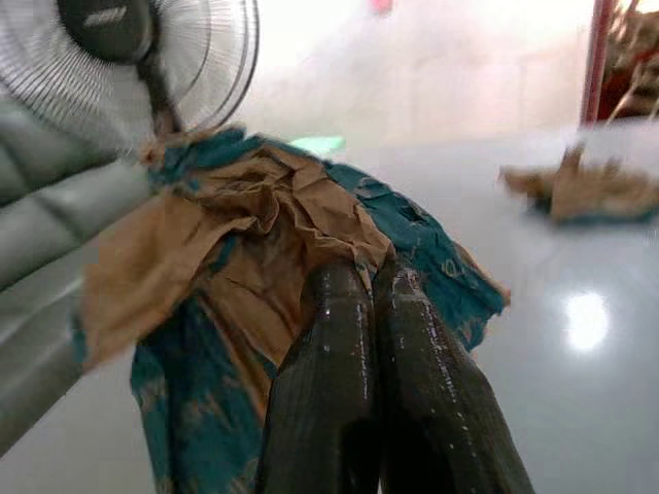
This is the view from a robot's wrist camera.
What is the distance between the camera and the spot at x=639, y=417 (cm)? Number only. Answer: 19
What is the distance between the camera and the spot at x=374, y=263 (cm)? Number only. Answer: 10
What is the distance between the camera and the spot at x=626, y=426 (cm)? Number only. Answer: 19
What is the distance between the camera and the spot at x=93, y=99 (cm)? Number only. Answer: 68
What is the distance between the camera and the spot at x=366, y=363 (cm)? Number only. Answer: 6
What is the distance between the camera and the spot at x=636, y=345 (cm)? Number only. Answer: 23
